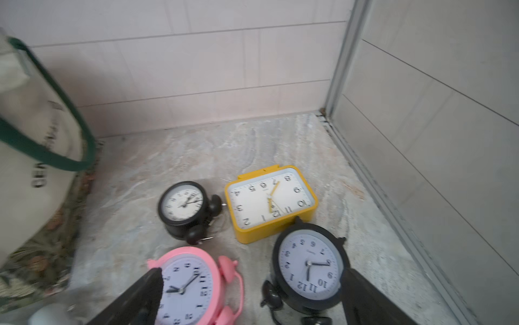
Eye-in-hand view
From the fingertips, the distance to the dark-rimmed alarm clock near x=308, y=266 comes to 18cm.
